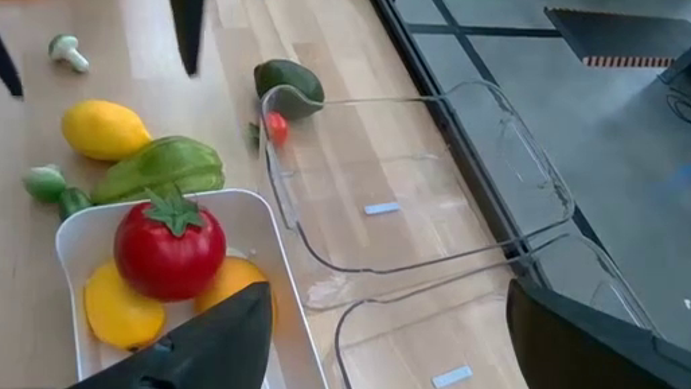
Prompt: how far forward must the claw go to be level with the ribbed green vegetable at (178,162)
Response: 9.7 in more.

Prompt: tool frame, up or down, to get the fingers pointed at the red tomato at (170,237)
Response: It's down in the gripper's frame.

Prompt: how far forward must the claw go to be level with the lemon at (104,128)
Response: 10.5 in more.

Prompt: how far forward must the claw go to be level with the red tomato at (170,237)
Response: 5.8 in more.

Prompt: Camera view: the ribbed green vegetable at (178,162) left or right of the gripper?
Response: The ribbed green vegetable at (178,162)? left.

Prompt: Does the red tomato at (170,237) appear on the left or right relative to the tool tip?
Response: Left for the red tomato at (170,237).

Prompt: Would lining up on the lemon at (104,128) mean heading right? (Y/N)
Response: N

